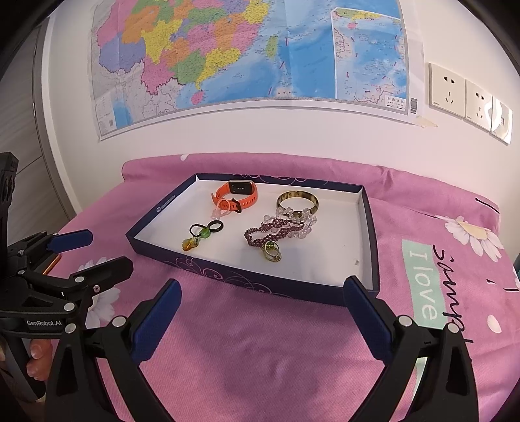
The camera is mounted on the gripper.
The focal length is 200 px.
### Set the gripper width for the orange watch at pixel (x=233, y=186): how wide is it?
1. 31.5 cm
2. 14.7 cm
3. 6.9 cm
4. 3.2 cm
3

